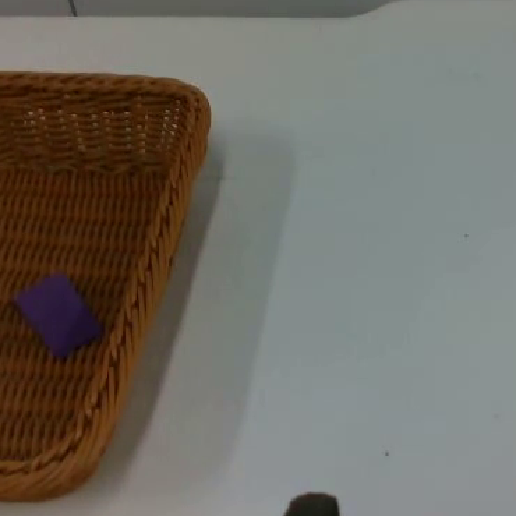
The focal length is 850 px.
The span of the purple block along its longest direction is 4.2 cm.
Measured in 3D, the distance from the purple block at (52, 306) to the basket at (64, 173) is 15.4 cm.
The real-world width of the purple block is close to 3.0 cm.
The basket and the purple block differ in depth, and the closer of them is the purple block.
